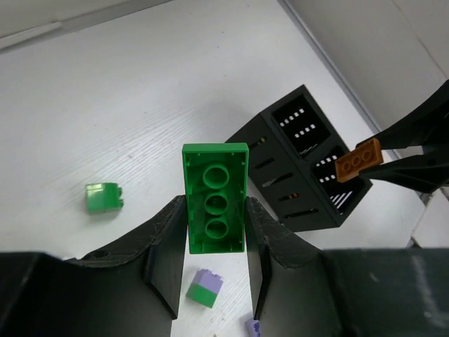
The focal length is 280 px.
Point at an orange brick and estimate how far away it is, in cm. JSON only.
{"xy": [367, 156], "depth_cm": 32.9}
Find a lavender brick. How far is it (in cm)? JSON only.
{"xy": [205, 279], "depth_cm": 37.4}
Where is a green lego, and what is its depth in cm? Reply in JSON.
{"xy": [215, 168], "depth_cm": 13.6}
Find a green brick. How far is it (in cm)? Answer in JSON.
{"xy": [197, 293], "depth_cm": 36.5}
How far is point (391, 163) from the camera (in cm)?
30.4
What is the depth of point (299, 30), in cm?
64.8
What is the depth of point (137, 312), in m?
0.067
